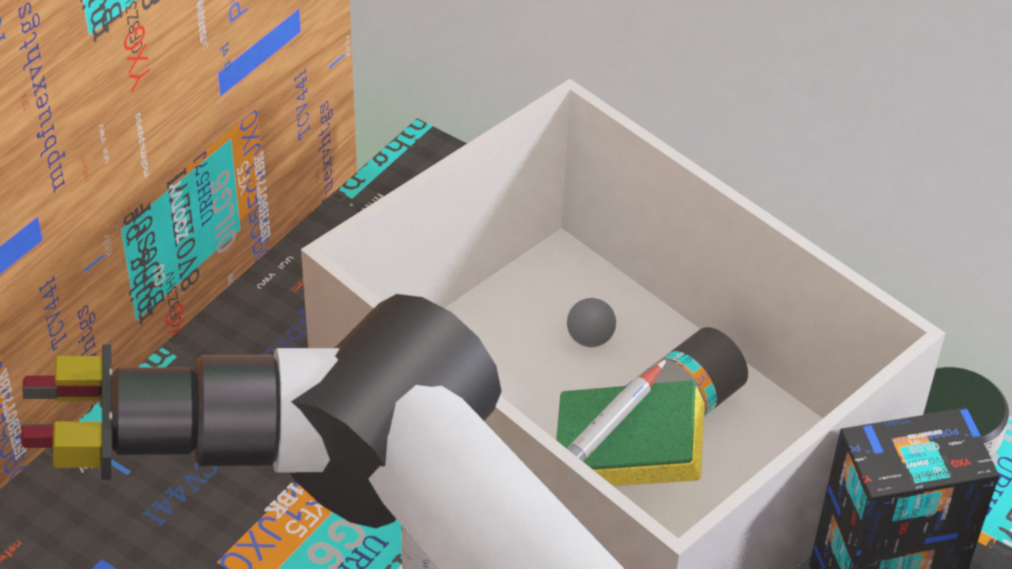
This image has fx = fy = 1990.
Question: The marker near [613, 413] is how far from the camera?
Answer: 5.0 feet

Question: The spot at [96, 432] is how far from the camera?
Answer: 4.0 feet

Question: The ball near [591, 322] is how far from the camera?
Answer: 5.5 feet

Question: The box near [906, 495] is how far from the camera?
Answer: 4.6 feet

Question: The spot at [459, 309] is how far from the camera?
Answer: 5.7 feet

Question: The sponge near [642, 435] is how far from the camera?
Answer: 5.0 feet

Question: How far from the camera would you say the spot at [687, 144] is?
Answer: 9.9 feet

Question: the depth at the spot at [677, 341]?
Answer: 5.7 feet

